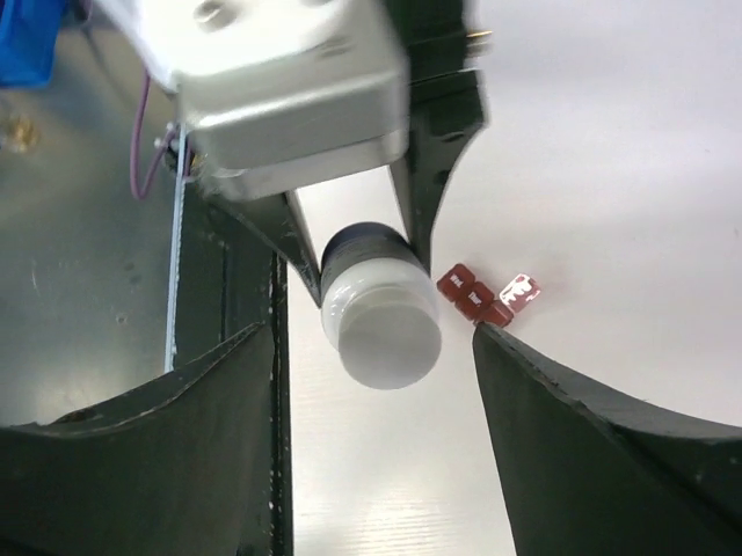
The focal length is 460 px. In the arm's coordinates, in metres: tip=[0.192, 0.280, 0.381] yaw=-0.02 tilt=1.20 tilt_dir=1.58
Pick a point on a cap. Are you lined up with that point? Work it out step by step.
Cap: pixel (383, 330)
Where the gripper would land if it went straight down: (377, 342)
Error right in the image ≈ 0.002 m
Error up in the image ≈ 0.004 m
Image right, in the arm's axes = (cos(yaw), sin(yaw)) = (cos(-0.02), sin(-0.02)) = (1.000, -0.020)
Image up, in the arm's axes = (-sin(yaw), cos(yaw)) = (0.020, 1.000)
Move = error right × image right + error up × image up = 0.002 × (1.000, -0.020) + 0.004 × (0.020, 1.000) = (0.002, 0.004) m
Goal = tip + move = (0.192, 0.280) + (0.002, 0.004) = (0.194, 0.284) m
Length of the move = √(0.002² + 0.004²) = 0.004 m
Lined up (within 0.02 m)? 0.004 < 0.02, so yes
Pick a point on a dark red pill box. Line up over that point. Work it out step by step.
Dark red pill box: pixel (478, 294)
Where the gripper would land if it went straight down: (377, 342)
Error right in the image ≈ 0.089 m
Error up in the image ≈ 0.107 m
Image right, in the arm's axes = (cos(yaw), sin(yaw)) = (cos(-0.02), sin(-0.02)) = (1.000, -0.020)
Image up, in the arm's axes = (-sin(yaw), cos(yaw)) = (0.020, 1.000)
Move = error right × image right + error up × image up = 0.089 × (1.000, -0.020) + 0.107 × (0.020, 1.000) = (0.091, 0.105) m
Goal = tip + move = (0.192, 0.280) + (0.091, 0.105) = (0.283, 0.385) m
Length of the move = √(0.091² + 0.105²) = 0.139 m
Lined up before moving (within 0.02 m)? 0.139 ≥ 0.02, so no
